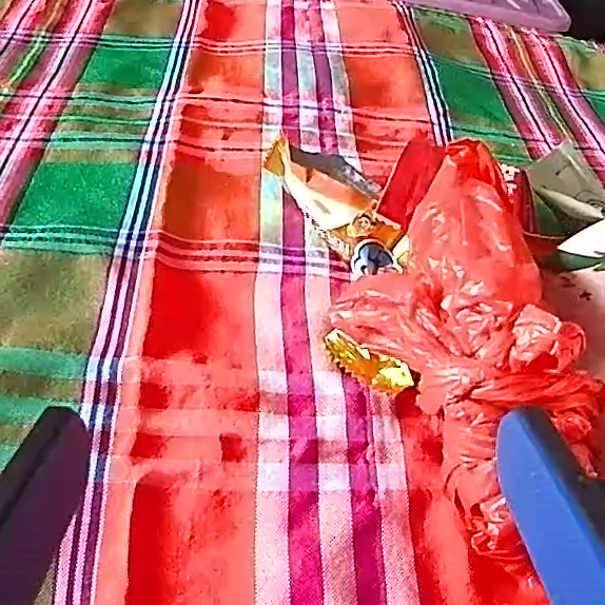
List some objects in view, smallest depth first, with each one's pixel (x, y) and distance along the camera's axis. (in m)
- gold snack wrapper: [384, 374]; 0.186 m
- gold snack wrapper: [338, 201]; 0.225 m

